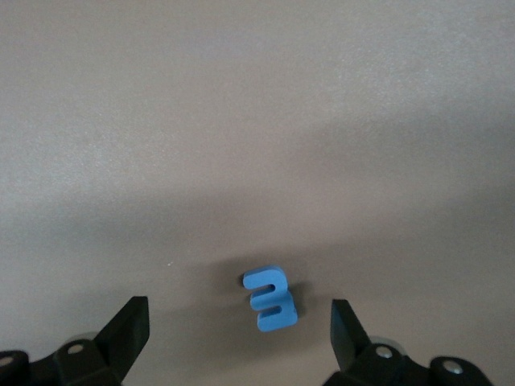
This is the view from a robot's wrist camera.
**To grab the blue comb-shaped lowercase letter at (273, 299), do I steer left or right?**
right

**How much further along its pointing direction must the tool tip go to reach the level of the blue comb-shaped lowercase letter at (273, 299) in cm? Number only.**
1.5

